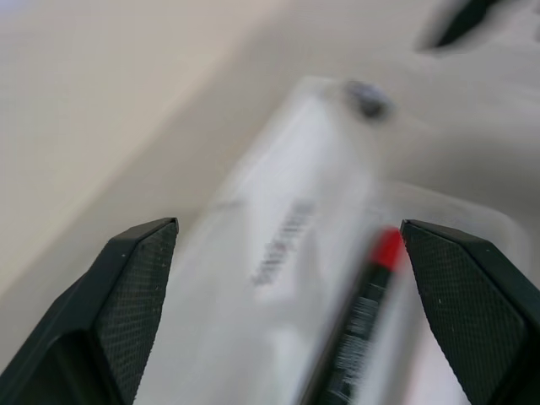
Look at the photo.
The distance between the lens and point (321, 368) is 16.9 centimetres.
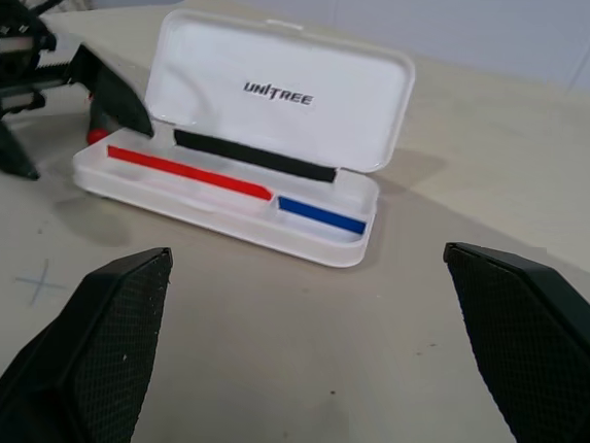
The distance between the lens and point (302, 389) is 15.8 centimetres.
